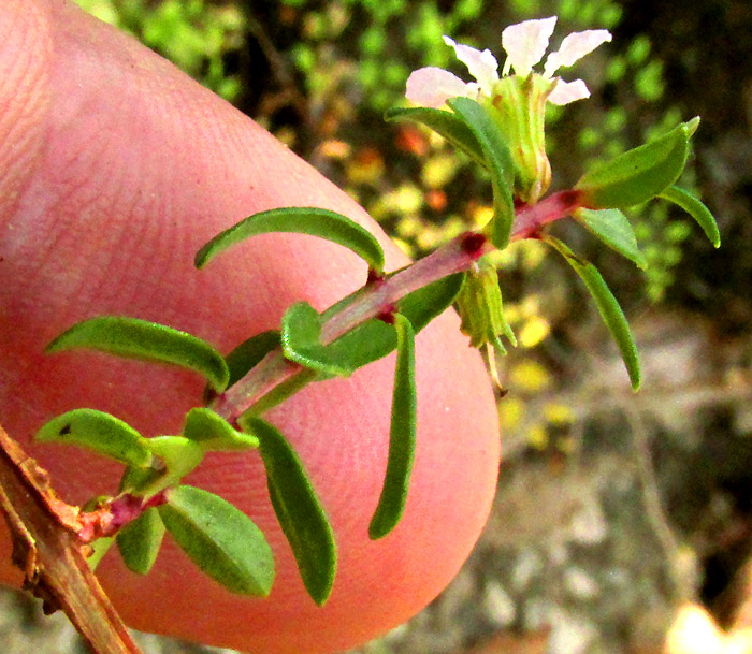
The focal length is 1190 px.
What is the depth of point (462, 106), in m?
0.039
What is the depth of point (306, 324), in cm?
4.2
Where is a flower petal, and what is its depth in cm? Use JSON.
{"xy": [575, 48], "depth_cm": 3.9}
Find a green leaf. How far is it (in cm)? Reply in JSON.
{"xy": [399, 434], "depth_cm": 4.1}
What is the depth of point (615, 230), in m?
0.042
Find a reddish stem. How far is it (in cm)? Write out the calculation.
Pixel: (388, 296)
Edge pixels: (214, 406), (575, 190)
Span in pixels = sqrt((575 - 214)**2 + (406 - 190)**2) = 421 px
Real span ~ 1.5 cm
Depth = focal length * real span / span in pixels = 1190 * 1.5 / 421 = 4.2 cm
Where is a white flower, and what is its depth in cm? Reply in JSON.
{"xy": [518, 61], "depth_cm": 4.1}
